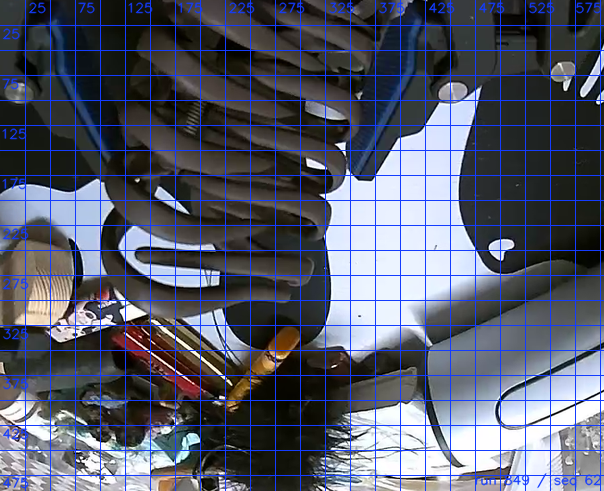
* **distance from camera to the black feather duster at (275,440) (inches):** 8
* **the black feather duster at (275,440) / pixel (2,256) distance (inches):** 8
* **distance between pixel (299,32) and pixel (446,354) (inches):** 6
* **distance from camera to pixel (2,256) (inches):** 8
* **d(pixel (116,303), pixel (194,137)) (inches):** 6
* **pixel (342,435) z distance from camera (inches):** 8
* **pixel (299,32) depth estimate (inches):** 4
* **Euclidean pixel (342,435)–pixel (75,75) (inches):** 8
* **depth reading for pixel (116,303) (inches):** 8
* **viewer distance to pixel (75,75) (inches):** 3
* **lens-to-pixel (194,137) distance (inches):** 4
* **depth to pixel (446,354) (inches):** 7
